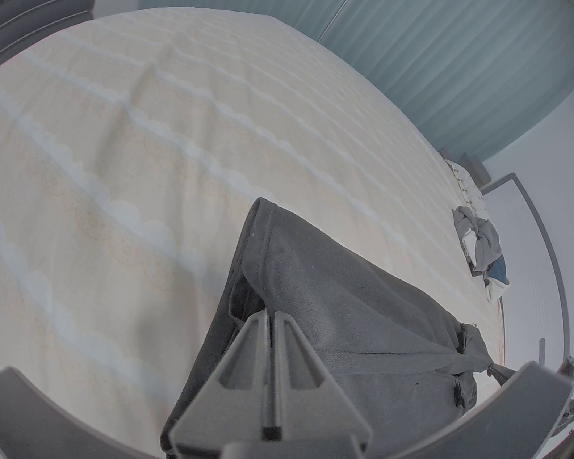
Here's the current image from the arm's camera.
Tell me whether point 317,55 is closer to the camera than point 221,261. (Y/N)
N
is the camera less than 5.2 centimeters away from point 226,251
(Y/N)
N
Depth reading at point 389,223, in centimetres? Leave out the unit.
25.1
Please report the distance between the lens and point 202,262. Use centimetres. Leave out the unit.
11.3
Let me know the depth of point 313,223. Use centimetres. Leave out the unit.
17.6
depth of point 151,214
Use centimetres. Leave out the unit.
10.4
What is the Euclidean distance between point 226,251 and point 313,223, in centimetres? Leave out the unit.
8.6
